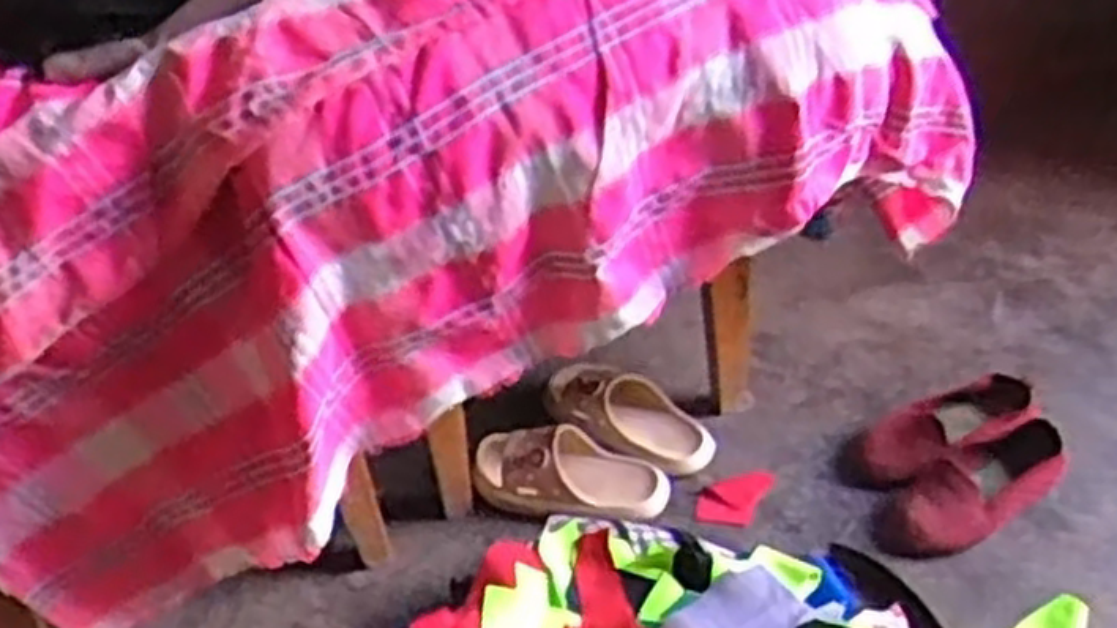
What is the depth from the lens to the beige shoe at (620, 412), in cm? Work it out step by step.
Edges: (552, 374), (714, 456)
True size across the view ≈ 20.9 cm
Size in the image = √((714 - 552)² + (456 - 374)²) = 182 px
Focal length ≈ 1170 px
Depth = focal length × true size / size in the image = 1170 × 20.9 / 182 = 134.4 cm
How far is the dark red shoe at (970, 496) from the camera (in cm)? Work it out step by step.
Edges: (878, 547), (1059, 434)
True size across the view ≈ 22.5 cm
Size in the image = √((1059 - 878)² + (547 - 434)²) = 213 px
Depth = focal length × true size / size in the image = 1170 × 22.5 / 213 = 123.6 cm
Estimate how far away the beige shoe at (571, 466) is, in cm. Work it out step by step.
Edges: (471, 472), (670, 480)
True size across the view ≈ 21.9 cm
Size in the image = √((670 - 471)² + (480 - 472)²) = 199 px
Depth = focal length × true size / size in the image = 1170 × 21.9 / 199 = 128.8 cm
